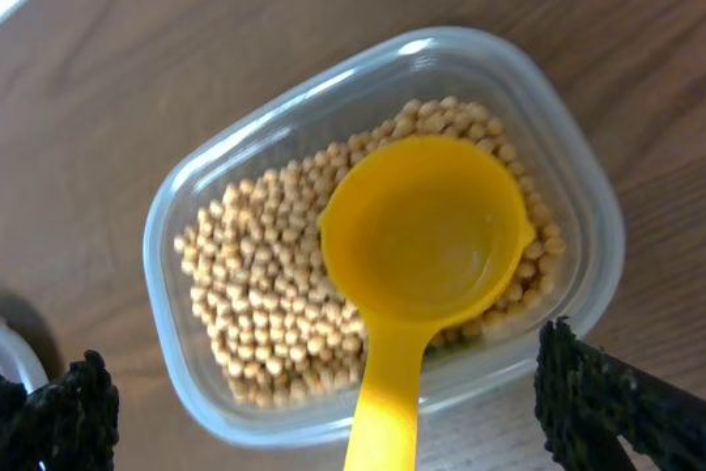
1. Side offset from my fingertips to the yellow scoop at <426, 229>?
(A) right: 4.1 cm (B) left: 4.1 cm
(A) right: 4.1 cm
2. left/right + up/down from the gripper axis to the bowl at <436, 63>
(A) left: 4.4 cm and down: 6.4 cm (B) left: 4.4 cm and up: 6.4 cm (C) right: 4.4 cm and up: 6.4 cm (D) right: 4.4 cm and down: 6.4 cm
(C) right: 4.4 cm and up: 6.4 cm
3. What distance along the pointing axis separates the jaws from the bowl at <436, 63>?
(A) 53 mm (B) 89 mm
(B) 89 mm
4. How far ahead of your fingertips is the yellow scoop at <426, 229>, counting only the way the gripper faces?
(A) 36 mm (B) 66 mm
(B) 66 mm
